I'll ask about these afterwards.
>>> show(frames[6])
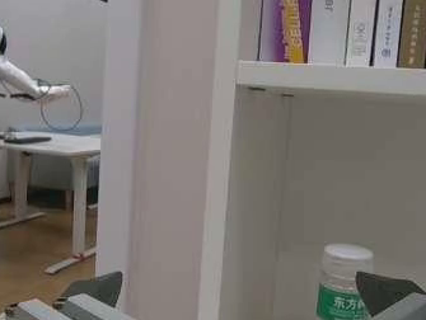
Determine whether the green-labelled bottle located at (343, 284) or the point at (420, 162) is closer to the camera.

the green-labelled bottle located at (343, 284)

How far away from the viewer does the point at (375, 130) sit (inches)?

approx. 22.6in

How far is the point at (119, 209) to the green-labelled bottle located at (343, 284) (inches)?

approx. 15.1in

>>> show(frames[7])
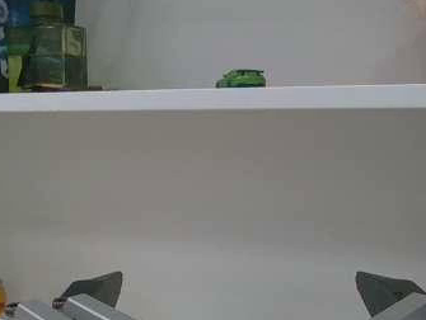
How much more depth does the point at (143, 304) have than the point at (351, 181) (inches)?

approx. 4.2in

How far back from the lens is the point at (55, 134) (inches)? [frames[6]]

approx. 144.8in

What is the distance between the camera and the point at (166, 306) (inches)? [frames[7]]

approx. 28.7in

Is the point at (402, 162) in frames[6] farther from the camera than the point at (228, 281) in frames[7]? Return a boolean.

false

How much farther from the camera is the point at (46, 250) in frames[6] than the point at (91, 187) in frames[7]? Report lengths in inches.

97.9in

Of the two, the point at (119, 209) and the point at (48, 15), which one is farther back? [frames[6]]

the point at (48, 15)

